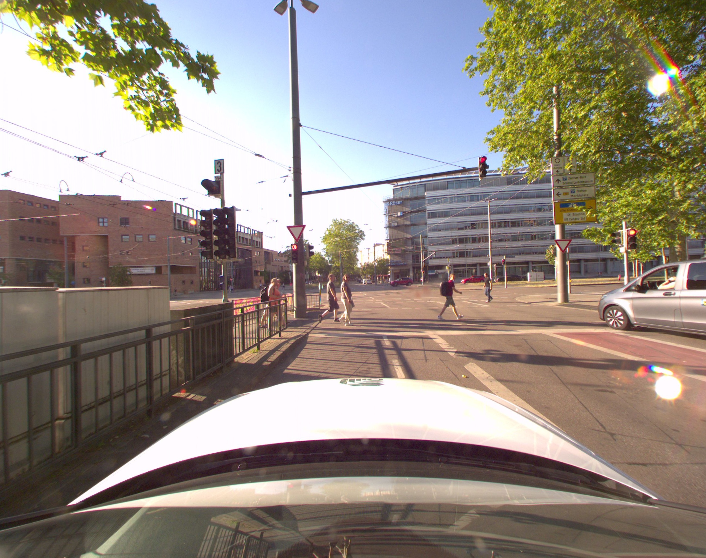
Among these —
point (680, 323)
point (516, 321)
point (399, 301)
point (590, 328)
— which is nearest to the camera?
point (680, 323)

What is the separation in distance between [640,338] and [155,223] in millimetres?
71944

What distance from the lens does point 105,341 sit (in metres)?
2.62

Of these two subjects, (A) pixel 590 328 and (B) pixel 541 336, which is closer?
(B) pixel 541 336

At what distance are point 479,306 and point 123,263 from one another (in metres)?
69.5

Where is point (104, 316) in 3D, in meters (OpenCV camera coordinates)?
(-2.40, 0.35, 2.62)

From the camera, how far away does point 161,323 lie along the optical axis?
3.05 metres

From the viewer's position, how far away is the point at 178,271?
6372 cm

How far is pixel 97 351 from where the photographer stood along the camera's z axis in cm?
233

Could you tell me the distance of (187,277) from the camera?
61.9 meters

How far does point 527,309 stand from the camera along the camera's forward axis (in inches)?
478

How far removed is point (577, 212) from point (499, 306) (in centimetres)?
640

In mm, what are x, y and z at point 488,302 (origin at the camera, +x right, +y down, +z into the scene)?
(8053, 1398, 15519)

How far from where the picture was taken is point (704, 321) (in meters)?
5.41

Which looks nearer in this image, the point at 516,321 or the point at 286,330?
the point at 286,330

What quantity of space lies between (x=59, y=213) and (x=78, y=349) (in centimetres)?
8535

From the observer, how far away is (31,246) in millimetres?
54764

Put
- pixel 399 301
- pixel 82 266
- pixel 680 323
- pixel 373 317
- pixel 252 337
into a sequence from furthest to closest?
pixel 82 266
pixel 399 301
pixel 373 317
pixel 680 323
pixel 252 337

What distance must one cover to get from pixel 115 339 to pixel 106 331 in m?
0.15

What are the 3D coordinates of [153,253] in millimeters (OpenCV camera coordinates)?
(-42294, -5442, 57277)

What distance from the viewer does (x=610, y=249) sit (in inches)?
473

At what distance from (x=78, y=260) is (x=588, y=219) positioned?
8029 cm

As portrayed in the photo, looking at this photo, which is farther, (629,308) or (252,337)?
(629,308)
